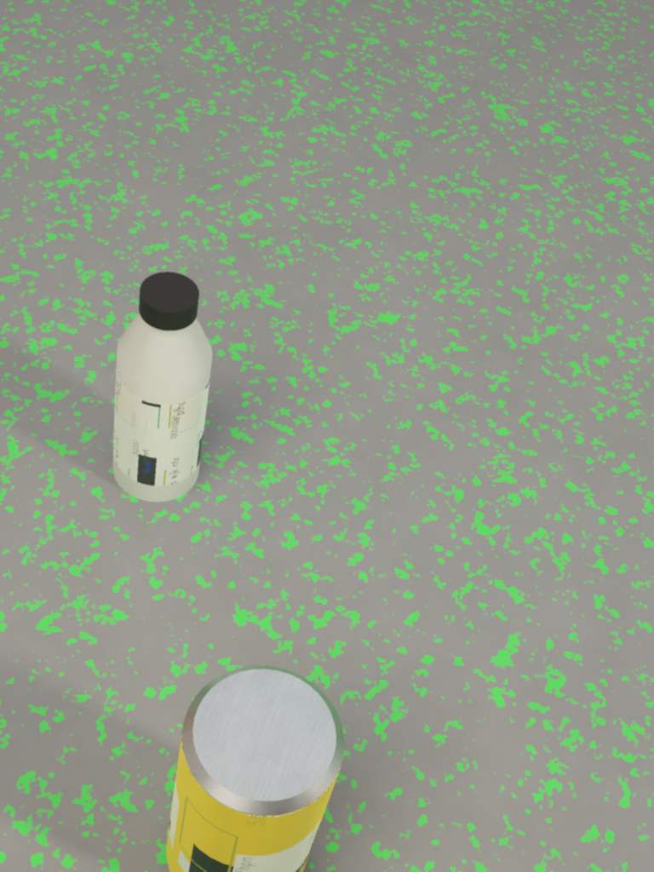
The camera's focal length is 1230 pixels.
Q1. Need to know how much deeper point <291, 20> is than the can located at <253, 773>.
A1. 594mm.

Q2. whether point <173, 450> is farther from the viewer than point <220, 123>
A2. No.

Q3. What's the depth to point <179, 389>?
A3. 643mm.

